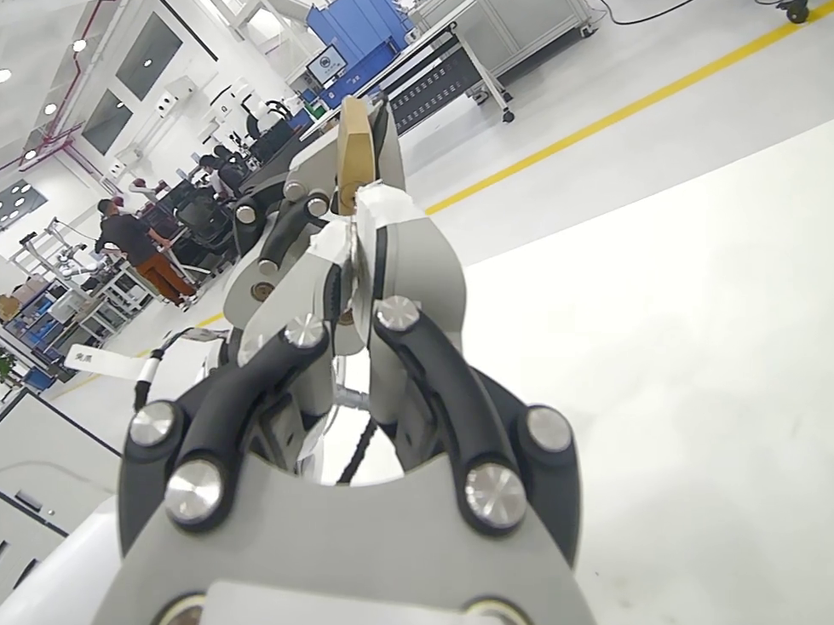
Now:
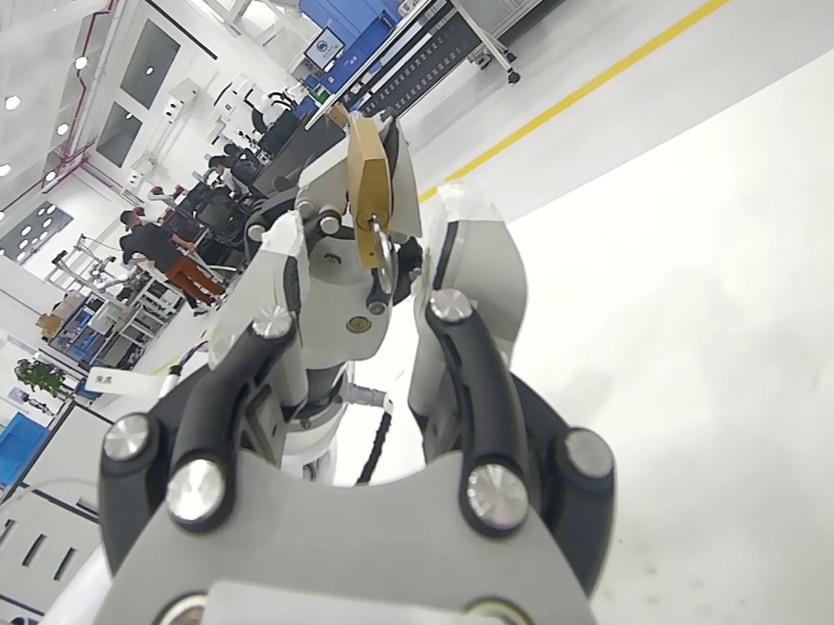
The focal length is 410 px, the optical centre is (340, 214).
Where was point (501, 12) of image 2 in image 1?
[502, 53]
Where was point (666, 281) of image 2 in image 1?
[654, 322]
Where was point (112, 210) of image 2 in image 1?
[89, 197]
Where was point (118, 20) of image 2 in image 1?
[124, 8]
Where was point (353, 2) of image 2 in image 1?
[360, 24]
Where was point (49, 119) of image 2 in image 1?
[38, 97]
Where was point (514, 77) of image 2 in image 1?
[508, 117]
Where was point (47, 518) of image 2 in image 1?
out of view
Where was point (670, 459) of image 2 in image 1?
[649, 496]
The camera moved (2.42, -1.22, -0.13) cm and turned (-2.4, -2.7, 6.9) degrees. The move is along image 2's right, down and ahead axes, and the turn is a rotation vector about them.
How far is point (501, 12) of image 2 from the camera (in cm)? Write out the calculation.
Match in image 1: (502, 53)
Lens distortion: small
Without the rotation = (502, 53) rotated by (2.4, 2.7, -6.9) degrees = (505, 9)
Disparity in x = 505 - 501 = 4 px, too small to triangulate
Estimated depth ≈ 292.4 cm
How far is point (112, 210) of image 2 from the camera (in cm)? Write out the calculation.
Match in image 1: (89, 197)
Lens distortion: too large to triangulate
Estimated depth ≈ 642.3 cm
